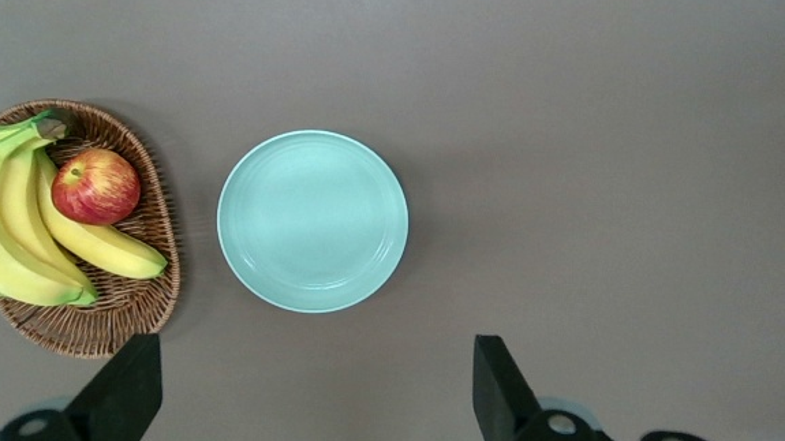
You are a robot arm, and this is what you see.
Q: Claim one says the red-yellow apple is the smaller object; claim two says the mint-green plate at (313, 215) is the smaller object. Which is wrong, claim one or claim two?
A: claim two
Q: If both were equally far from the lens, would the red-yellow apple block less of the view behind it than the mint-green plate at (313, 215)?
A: yes
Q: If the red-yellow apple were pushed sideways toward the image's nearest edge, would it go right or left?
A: left
